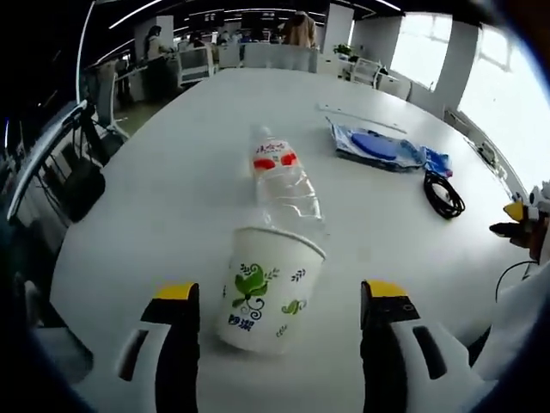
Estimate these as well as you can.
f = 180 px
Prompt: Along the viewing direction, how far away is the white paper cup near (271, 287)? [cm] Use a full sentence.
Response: The range from the camera to the white paper cup near (271, 287) is 10.0 centimeters.

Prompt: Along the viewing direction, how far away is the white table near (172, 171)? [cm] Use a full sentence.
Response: The range from the camera to the white table near (172, 171) is 23.4 centimeters.

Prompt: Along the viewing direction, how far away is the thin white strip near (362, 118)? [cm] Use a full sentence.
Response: The range from the camera to the thin white strip near (362, 118) is 42.1 centimeters.

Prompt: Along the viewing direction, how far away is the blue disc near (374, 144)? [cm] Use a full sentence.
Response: The range from the camera to the blue disc near (374, 144) is 30.8 centimeters.

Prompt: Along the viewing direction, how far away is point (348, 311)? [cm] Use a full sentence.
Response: The range from the camera to point (348, 311) is 14.0 centimeters.

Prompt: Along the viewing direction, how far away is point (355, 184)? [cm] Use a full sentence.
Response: The range from the camera to point (355, 184) is 24.8 centimeters.

